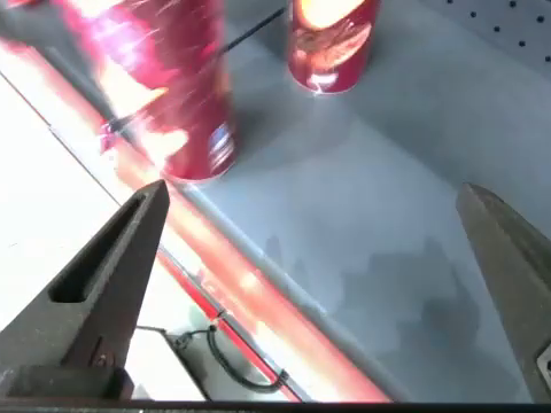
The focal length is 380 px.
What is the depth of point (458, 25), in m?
0.34
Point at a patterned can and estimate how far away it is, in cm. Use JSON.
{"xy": [331, 33], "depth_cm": 25.2}
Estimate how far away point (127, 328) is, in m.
0.09
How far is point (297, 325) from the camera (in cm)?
23.1
